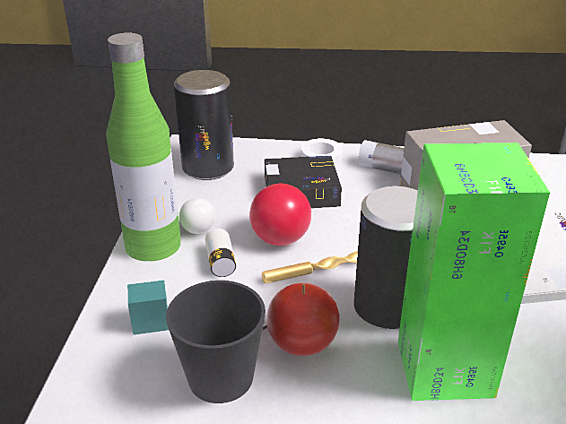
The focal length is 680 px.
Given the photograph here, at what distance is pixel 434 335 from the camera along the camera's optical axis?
524 mm

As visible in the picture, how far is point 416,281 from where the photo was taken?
21.22 inches

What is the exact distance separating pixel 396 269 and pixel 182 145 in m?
0.357

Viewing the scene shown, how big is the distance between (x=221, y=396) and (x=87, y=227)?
163.0 centimetres

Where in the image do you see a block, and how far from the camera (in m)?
[147, 307], 0.617 m

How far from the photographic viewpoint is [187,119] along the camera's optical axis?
80.6 cm

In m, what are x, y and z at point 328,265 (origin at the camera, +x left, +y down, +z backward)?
(-0.047, 0.055, -0.704)

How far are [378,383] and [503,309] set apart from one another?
0.133m

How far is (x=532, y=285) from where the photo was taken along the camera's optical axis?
670mm

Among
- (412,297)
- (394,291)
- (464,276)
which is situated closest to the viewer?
(464,276)

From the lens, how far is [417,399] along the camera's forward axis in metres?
0.566

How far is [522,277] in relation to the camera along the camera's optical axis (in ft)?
1.619

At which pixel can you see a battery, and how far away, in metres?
(381, 156), 0.853 metres

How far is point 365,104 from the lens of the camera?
9.182ft

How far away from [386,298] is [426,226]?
129mm

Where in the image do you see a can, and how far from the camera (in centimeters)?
(384,255), 58.5 centimeters

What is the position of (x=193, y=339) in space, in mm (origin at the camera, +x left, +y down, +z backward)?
(77, 109, -586)

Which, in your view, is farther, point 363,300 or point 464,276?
point 363,300

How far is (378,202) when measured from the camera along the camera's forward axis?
0.593 m
